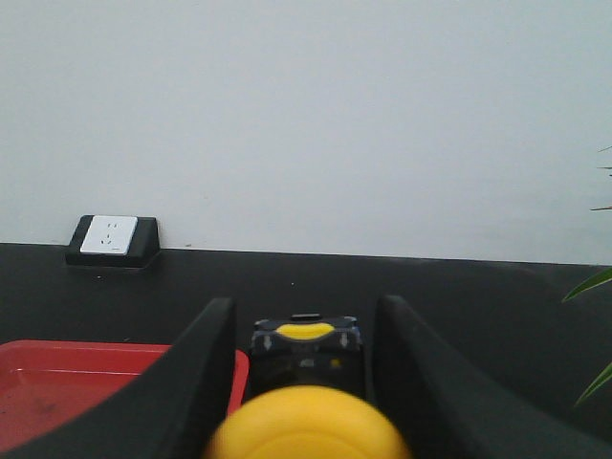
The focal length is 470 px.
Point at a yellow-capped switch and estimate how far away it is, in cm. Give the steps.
Position in the image: (306, 421)
Endpoints: (223, 422), (390, 422)
Size in pixels = 390 - 223 = 167 px
True size ≈ 3.2 cm
Distance from the camera = focal length × true size / size in pixels = 470 × 3.2 / 167 = 9.0 cm
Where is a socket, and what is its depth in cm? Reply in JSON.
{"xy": [108, 236], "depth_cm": 90.1}
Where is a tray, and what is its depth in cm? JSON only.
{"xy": [77, 383], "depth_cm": 58.7}
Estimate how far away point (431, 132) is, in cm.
85.3
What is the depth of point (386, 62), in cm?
80.4
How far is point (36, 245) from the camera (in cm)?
97.3
